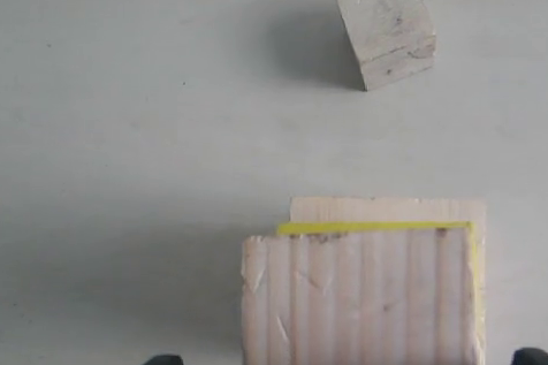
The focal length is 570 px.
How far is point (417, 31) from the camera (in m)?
0.27
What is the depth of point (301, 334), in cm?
11.0
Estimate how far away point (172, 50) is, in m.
0.33
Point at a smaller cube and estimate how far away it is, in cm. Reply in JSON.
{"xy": [385, 15], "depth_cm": 27.1}
